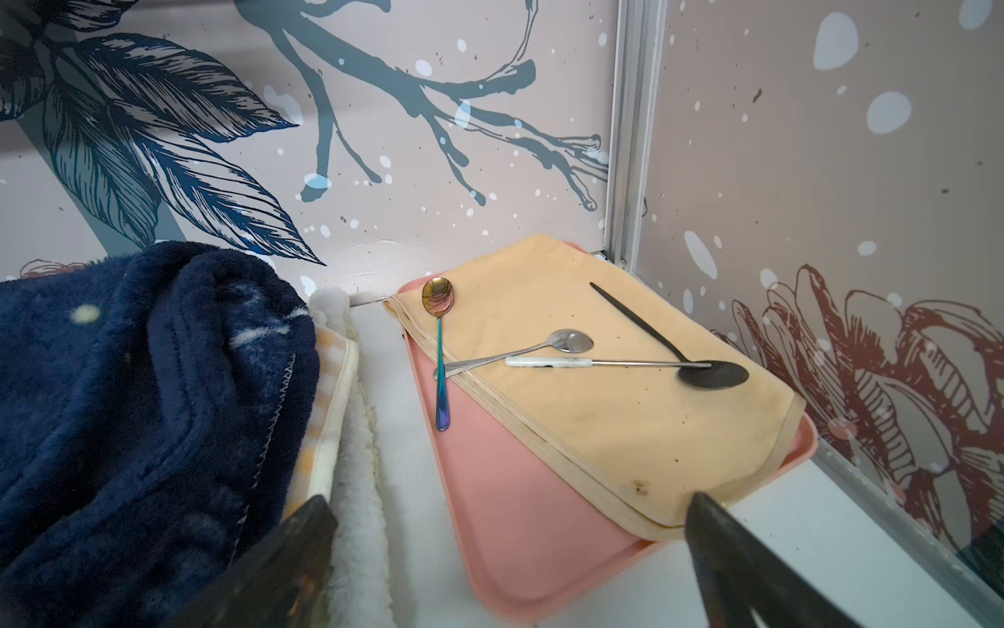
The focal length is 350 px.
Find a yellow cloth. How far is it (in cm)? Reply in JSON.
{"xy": [597, 424], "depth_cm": 28.5}
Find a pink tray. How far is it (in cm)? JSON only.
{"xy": [516, 517], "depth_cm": 23.5}
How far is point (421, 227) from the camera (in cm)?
50.2
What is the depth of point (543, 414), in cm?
29.8
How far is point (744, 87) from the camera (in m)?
0.319
